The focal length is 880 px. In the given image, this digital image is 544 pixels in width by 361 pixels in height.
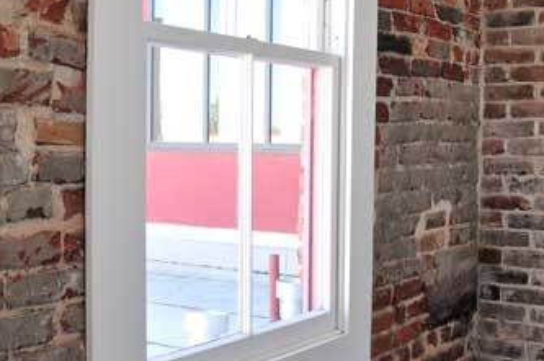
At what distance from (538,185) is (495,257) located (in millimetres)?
355

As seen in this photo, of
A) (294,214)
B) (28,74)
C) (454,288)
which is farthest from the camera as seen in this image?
(454,288)

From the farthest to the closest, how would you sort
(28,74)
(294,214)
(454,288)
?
(454,288), (294,214), (28,74)

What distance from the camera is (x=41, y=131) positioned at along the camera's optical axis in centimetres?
181

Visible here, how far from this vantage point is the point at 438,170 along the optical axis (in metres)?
3.34

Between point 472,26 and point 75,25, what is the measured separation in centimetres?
209

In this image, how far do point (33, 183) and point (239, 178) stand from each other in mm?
674

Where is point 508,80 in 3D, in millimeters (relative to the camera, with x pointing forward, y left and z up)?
(3538, -977, 411)

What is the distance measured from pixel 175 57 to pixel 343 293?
1.00 metres

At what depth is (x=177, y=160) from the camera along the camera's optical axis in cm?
223

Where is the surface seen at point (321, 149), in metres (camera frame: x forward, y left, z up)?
(2.74, -0.15, 0.10)

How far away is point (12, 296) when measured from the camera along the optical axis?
5.84 ft

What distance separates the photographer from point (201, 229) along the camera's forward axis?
7.56ft

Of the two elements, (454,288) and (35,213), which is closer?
(35,213)

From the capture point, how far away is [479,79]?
11.8 ft

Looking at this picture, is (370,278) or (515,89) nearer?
(370,278)

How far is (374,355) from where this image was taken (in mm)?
2985

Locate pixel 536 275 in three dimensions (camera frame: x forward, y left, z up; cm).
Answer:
(351, -108, -39)

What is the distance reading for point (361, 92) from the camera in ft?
9.15

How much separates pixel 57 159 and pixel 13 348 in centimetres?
38

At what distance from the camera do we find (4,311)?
1770 mm

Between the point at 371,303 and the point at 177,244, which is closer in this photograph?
the point at 177,244

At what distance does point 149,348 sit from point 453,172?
1.68 meters
